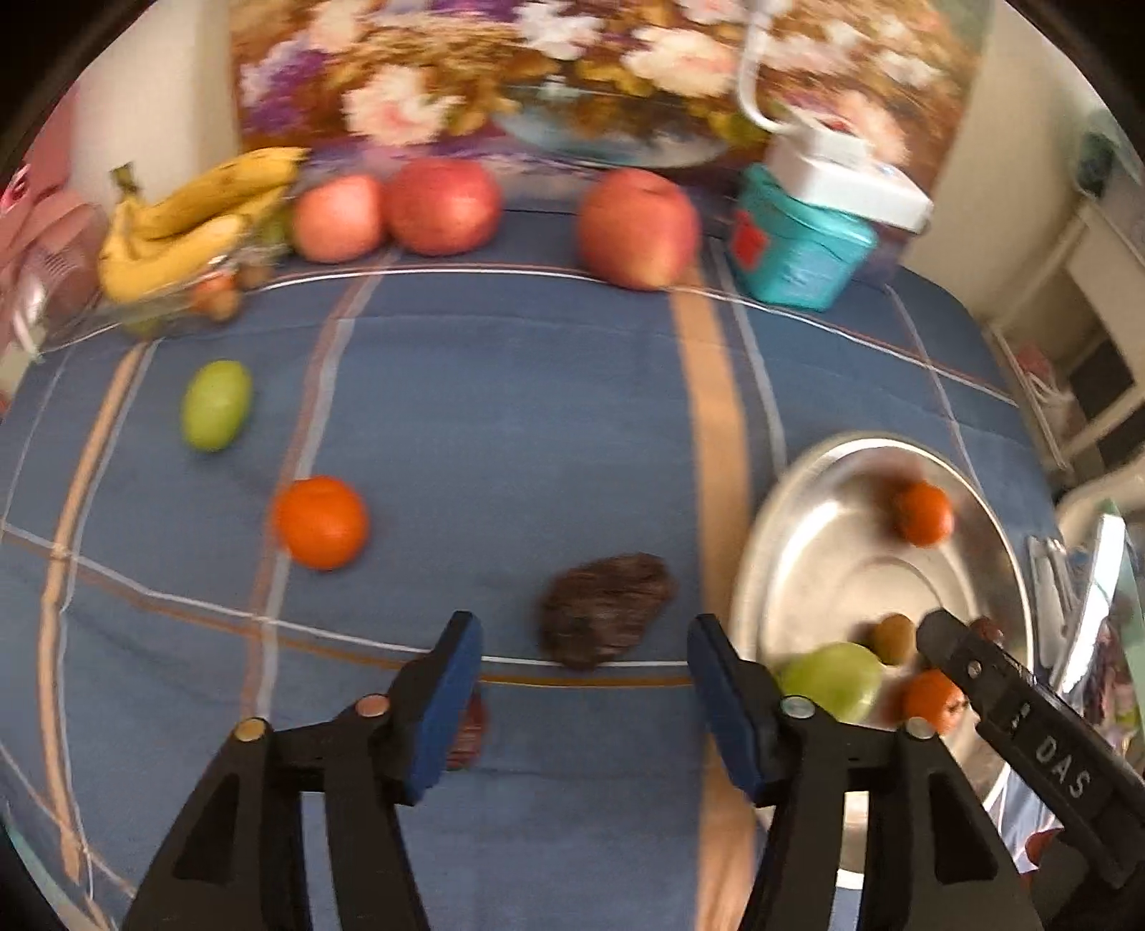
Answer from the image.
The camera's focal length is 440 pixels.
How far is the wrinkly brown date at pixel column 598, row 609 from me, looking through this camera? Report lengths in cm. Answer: 14.6 centimetres
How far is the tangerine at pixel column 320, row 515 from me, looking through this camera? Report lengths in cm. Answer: 14.8 centimetres
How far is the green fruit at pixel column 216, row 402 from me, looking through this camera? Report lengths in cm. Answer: 16.3 centimetres
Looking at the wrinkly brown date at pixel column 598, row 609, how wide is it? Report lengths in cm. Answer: 3.5 centimetres
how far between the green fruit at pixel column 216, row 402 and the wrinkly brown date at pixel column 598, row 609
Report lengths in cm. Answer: 21.2 centimetres
